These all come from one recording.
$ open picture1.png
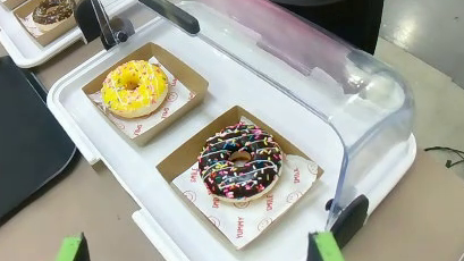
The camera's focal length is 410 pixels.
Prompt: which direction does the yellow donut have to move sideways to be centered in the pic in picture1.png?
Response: right

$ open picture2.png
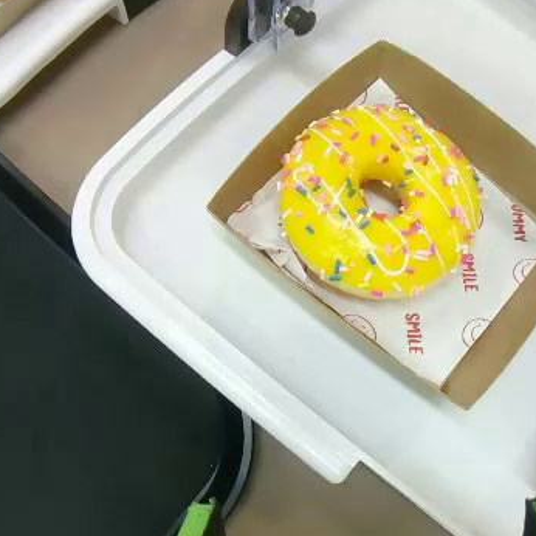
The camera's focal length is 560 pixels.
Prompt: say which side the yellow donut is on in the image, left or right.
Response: right

